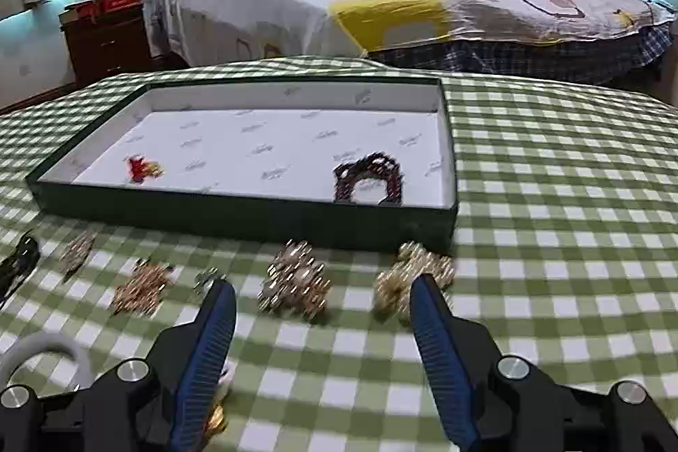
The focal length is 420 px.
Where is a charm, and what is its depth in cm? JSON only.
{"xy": [415, 260], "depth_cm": 21.4}
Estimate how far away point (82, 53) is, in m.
1.89
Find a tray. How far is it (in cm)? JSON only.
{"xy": [248, 155], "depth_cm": 35.7}
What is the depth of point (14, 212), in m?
0.31
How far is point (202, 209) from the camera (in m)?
0.26
